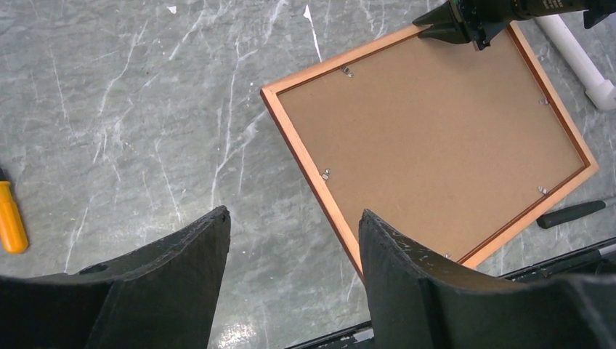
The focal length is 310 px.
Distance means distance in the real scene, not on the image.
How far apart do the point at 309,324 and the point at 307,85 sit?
29.5 cm

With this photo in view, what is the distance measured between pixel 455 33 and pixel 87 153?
1.526ft

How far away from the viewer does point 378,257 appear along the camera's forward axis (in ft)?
0.349

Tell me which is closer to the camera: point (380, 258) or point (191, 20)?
point (380, 258)

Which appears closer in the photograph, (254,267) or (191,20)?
(254,267)

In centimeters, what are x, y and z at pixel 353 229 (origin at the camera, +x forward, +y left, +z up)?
(39.2, -5.8, -6.6)

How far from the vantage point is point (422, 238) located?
0.412 m

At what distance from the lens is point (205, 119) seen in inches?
14.96

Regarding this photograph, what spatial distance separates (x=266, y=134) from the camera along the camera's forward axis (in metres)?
0.395

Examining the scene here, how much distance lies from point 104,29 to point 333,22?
0.958 ft

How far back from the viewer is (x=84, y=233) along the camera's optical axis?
330 millimetres

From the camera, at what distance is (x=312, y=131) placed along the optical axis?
400 millimetres

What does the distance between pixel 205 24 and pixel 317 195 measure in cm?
26.2

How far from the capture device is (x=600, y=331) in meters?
0.031

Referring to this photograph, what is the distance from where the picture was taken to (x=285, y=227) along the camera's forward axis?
381mm

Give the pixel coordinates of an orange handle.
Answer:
[11,219]

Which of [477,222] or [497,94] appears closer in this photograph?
[477,222]

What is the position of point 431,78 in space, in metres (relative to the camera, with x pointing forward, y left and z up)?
(0.456, -0.181, 0.144)
